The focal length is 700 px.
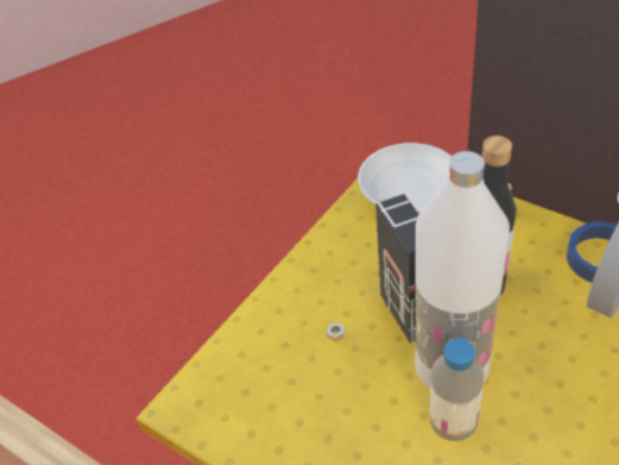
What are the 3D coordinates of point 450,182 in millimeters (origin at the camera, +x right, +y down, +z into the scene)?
(125, -44, 610)

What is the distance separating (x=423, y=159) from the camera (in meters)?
1.06

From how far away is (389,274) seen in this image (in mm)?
832

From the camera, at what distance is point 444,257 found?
0.63 m

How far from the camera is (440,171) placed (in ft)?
3.41

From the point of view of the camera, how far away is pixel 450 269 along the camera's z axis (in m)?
0.64

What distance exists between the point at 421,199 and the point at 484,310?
1.161ft

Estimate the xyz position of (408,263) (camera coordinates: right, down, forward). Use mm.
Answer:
(106, 33, 747)

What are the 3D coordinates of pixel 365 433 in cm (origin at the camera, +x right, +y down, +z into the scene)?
(6.2, 22.2, 77.3)

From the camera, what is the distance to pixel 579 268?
0.88 meters

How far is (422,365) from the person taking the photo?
786 millimetres

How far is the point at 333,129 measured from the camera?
2641 millimetres

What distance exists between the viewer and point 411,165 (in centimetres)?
106.0
